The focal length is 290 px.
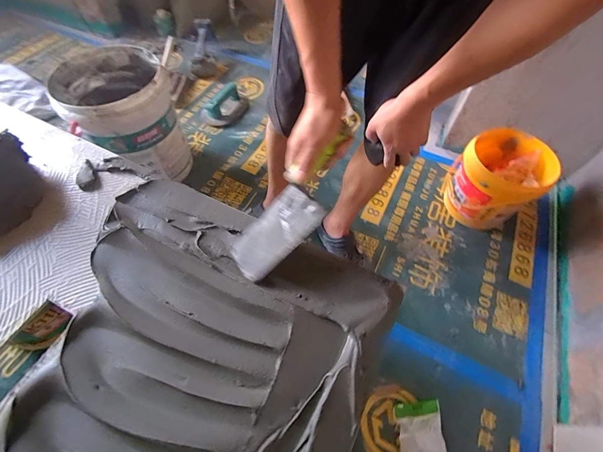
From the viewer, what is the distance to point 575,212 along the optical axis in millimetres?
902

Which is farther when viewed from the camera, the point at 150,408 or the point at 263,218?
the point at 263,218

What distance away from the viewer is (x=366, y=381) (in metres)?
0.433

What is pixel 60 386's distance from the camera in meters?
0.416

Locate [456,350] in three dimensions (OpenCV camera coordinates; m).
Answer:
(0.414, 0.334, 0.786)

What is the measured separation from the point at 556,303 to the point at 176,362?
1.005 metres

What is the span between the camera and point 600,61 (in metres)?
0.796

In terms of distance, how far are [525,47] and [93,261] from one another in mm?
695

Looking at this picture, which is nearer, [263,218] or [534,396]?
[263,218]

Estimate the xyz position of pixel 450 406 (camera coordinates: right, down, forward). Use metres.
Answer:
(0.377, 0.460, 0.747)

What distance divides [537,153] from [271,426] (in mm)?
985

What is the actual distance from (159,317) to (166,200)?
0.239m

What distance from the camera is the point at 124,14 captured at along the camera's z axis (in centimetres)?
156.8

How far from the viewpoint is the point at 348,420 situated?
1.340ft

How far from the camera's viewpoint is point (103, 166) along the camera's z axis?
0.651 metres

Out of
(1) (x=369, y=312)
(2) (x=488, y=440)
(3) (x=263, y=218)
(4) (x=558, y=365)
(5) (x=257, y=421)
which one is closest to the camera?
(5) (x=257, y=421)

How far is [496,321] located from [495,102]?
2.316ft

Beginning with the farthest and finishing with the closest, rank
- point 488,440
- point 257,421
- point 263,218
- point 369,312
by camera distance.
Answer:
point 488,440, point 263,218, point 369,312, point 257,421

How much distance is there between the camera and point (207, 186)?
107.7 cm

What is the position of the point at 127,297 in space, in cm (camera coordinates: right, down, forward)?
(-29.2, 12.0, 49.2)

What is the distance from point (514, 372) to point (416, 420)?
0.956 feet

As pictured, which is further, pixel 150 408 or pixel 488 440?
pixel 488 440

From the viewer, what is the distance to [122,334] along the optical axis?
45.8cm
